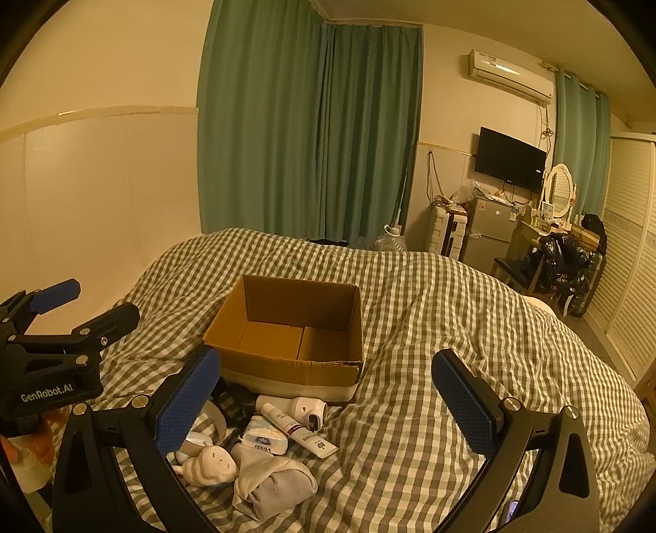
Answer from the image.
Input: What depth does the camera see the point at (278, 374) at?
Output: 30.6 centimetres
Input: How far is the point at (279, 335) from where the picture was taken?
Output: 47.1 centimetres
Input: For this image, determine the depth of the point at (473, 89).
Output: 152.6 centimetres
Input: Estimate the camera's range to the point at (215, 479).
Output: 17.8 centimetres
